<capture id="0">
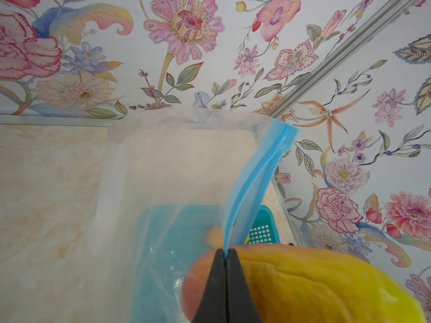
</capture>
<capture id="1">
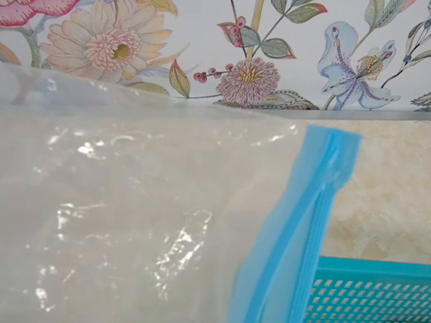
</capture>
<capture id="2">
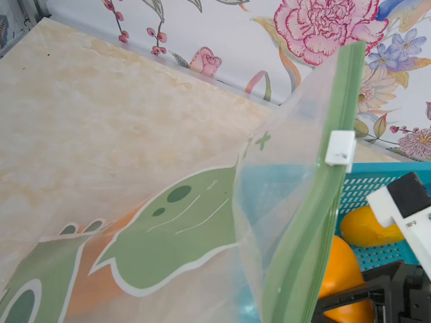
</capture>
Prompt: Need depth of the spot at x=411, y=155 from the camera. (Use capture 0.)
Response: The spot at x=411, y=155 sits about 17.6 in away.

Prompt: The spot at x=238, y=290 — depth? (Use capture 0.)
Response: 2.7 in from the camera.

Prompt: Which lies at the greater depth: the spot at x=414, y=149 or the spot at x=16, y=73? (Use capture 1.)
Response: The spot at x=414, y=149 is the farther one.

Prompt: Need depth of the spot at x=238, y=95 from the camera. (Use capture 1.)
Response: Maybe 21.7 in.

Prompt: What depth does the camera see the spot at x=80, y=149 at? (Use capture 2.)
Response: It's about 15.5 in away.

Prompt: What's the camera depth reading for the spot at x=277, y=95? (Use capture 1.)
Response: The depth is 22.6 in.

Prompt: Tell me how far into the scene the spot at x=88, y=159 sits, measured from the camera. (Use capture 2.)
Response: Roughly 15.3 in from the viewpoint.

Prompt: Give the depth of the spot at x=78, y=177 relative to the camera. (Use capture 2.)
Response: The camera is 14.7 in from the spot at x=78, y=177.

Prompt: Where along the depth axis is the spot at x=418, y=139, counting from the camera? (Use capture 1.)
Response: Around 24.3 in.

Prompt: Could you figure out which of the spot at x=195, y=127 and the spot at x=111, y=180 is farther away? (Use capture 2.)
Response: That's the spot at x=195, y=127.

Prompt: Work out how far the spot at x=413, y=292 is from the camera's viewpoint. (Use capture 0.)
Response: 18.3 in from the camera.

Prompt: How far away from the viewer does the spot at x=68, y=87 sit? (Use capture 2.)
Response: It's 17.4 in away.

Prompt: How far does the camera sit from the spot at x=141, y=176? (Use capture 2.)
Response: Estimated at 15.2 in.

